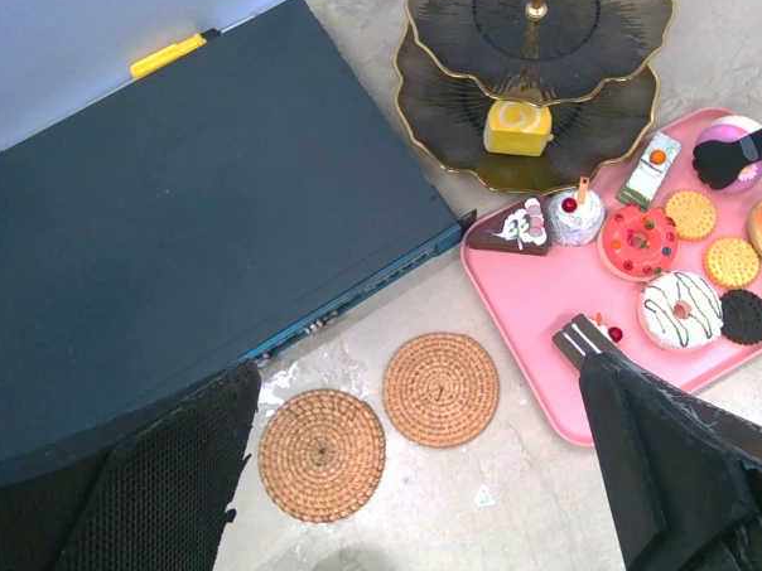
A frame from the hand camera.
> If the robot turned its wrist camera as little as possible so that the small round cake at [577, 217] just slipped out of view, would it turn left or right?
Left
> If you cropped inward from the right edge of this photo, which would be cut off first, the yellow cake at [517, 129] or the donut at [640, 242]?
The donut
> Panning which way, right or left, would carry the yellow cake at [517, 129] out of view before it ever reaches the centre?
Left
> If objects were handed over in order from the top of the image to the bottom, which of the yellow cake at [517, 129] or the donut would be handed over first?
The yellow cake
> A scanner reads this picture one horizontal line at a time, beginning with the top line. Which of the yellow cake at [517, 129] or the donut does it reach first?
The yellow cake
